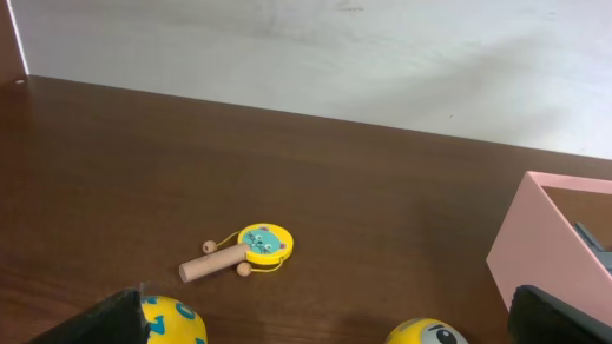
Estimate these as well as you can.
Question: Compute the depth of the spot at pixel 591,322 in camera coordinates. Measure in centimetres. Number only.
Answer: 6.8

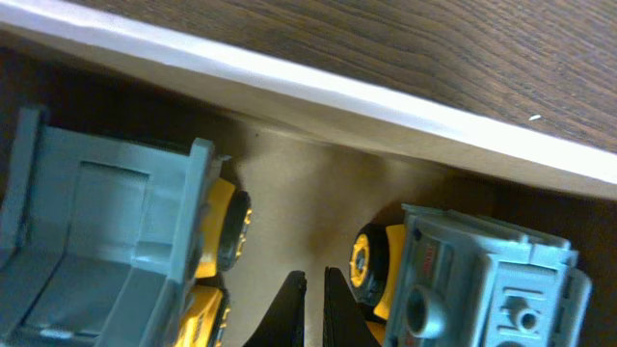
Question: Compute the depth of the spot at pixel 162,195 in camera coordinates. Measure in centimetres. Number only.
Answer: 7.9

